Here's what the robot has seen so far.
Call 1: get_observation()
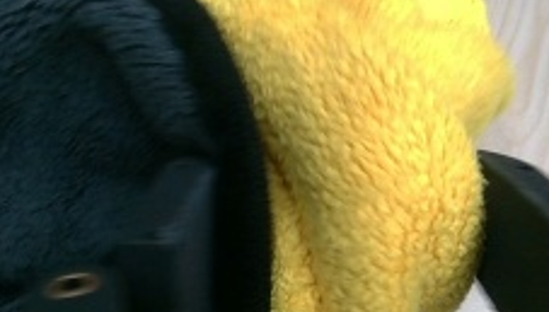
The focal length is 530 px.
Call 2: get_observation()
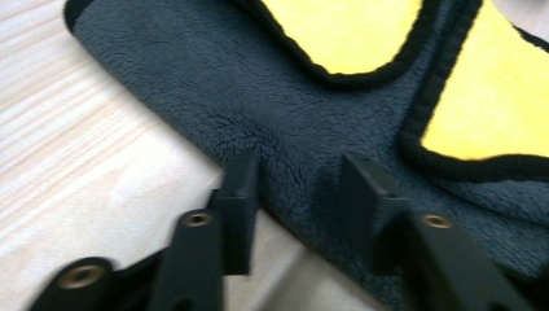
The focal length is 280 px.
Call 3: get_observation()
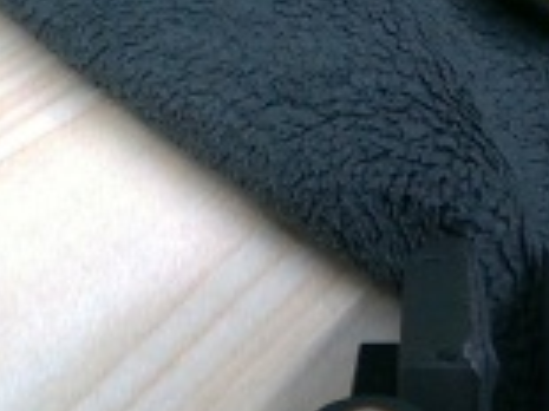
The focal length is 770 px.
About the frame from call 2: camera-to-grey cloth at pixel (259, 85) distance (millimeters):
115
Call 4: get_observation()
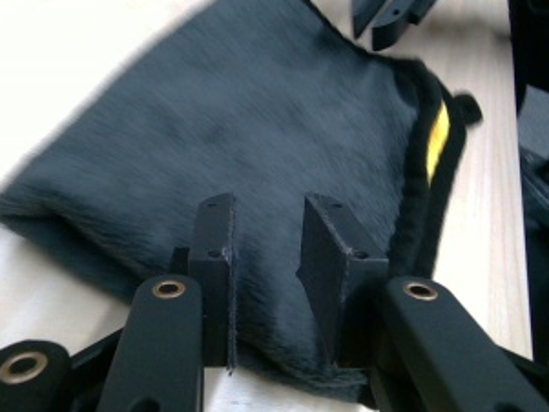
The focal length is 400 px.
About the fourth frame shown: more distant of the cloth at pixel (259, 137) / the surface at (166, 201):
cloth at pixel (259, 137)
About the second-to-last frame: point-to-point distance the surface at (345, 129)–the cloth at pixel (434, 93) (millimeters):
15
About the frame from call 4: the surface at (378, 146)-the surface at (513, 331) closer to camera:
surface at (513, 331)
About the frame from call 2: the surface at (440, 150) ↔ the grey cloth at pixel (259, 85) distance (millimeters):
76
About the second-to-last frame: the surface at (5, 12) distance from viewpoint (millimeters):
145
